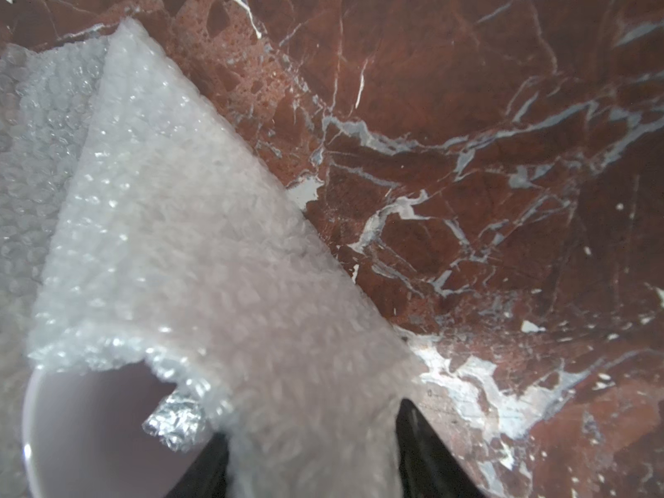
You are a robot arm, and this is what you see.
Q: What's the range from the camera to point (272,134) in centimeters? Round it. Spell it out.
A: fifteen centimetres
Q: Of the two, point (596,443) and point (145,26), which is closest to the camera?
A: point (596,443)
Q: What's the camera's distance to point (638,126) in centimeters? Round it. Spell it out.
A: eleven centimetres
Q: What's the z-distance of point (259,41) from the camera in centimeters? Round it. Spell it out.
A: fourteen centimetres
Q: I'm wondering how far point (638,126) is from point (57,72). Use centimeters. Round it. Spell it out.
A: thirty-one centimetres
Q: what depth is point (273,176) at
Use centimeters. Round it. Spell it out.
A: fifteen centimetres
Q: Camera distance of point (57,72) in centimeters? Round it. Spell it out.
A: eighteen centimetres
Q: Please determine how far apart point (596,443) and point (272,134) are. Use centimeters. Round it. Spell it out.
A: twenty centimetres
